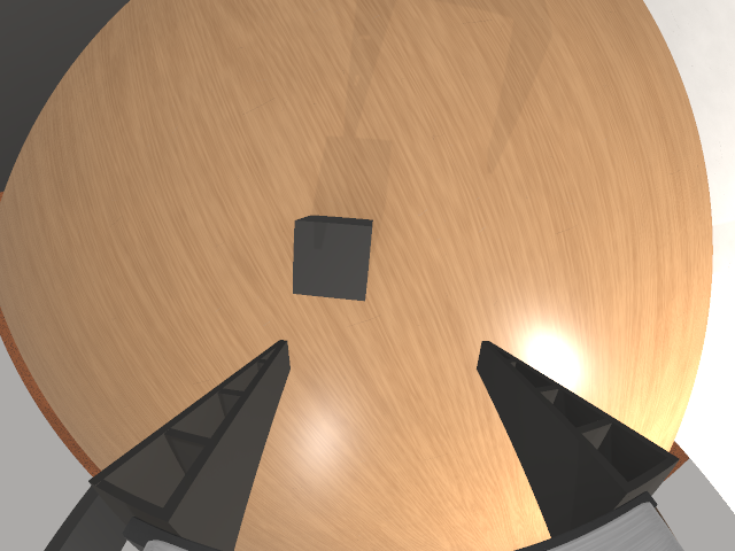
Q1. What's the camera depth reading for the cube at (331, 256)?
A1. Looks like 152 millimeters.

Q2. How far away does pixel (503, 249) sit from the point where this was shot?
A2. Estimated at 189 millimeters.

Q3. what's the real distance pixel (503, 249) to the cube at (331, 256)
A3. Around 121 millimeters, point to point.

Q4. What is the distance between the camera and pixel (481, 296)?
A4. I'd say 199 millimeters.

Q5. So how far away from us is pixel (502, 67) in this picture?
A5. I'd estimate 152 millimeters.

Q6. Which one is less deep in the scene, pixel (639, 316) or pixel (221, 71)?
A6. Should be pixel (221, 71).

Q7. Depth reading at pixel (401, 273)?
A7. The camera is 196 millimeters from pixel (401, 273).

Q8. What's the camera's distance to pixel (417, 369)?
A8. It's 216 millimeters away.

